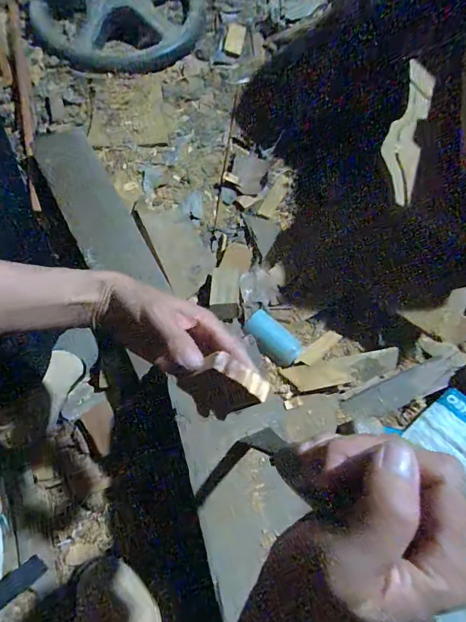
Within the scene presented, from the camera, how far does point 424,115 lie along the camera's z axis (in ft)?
1.810

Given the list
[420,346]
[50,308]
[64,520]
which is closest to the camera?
[50,308]

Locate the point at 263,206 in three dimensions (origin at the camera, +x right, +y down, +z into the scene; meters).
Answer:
(0.060, -0.208, 0.733)

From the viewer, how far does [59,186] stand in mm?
639

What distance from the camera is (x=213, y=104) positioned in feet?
2.626

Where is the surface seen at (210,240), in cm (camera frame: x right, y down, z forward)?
(-4.3, -13.3, 69.3)

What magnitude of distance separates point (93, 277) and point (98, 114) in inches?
22.45

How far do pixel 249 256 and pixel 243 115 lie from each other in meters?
0.340

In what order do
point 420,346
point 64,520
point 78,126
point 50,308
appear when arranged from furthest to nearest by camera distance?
point 78,126
point 420,346
point 64,520
point 50,308

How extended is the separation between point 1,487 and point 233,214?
1.881 feet

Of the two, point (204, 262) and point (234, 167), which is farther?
point (234, 167)

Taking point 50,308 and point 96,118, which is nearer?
point 50,308

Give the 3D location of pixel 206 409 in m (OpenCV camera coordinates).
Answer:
(-0.022, 0.084, 0.316)

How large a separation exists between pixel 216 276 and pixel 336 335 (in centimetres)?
23.3

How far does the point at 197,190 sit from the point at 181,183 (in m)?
0.033

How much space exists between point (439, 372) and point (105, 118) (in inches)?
30.01

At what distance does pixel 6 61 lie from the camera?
2.354 ft

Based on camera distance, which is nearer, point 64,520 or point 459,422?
point 64,520

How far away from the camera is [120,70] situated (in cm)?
76.9

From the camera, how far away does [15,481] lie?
19.67 inches

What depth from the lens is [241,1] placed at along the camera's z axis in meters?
0.873

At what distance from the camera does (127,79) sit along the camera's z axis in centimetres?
76.6

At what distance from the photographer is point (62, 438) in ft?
1.720
